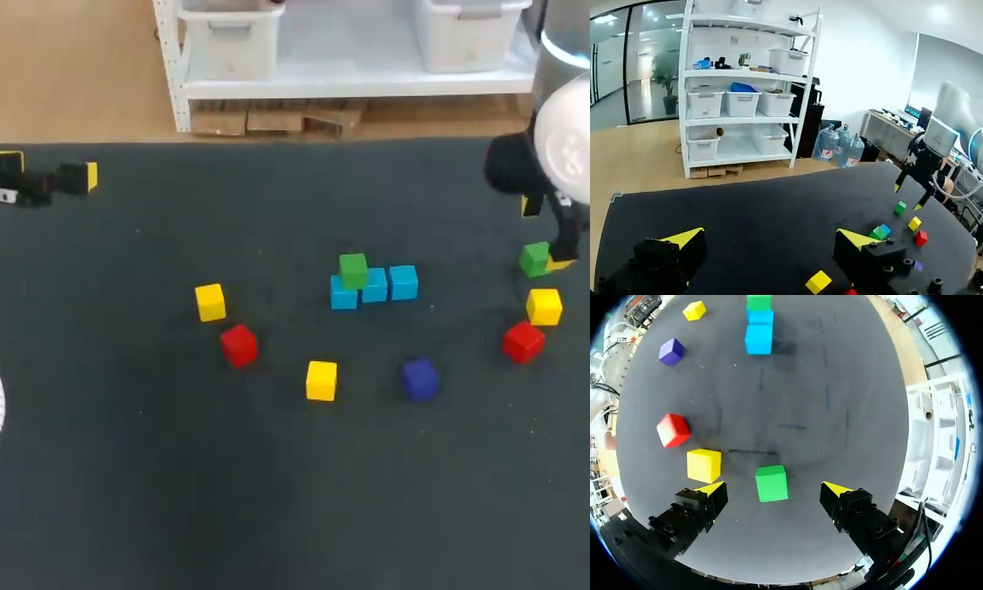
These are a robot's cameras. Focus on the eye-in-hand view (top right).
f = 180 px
Give the depth of the cubes at pixel column 881, row 233 relative to the camera. I need it in centimetres. Format: JSON
=> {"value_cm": 36.3}
What's nearer the camera in this picture, point column 704, row 44 or point column 817, row 176? Format: JSON
=> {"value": "point column 817, row 176"}
If I'm looking through this camera, how far away is point column 730, row 119, in centimetres? Format: JSON
=> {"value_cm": 142.4}
At what distance from the camera does point column 756, row 251 appear, in centimetres? Format: JSON
=> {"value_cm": 30.5}
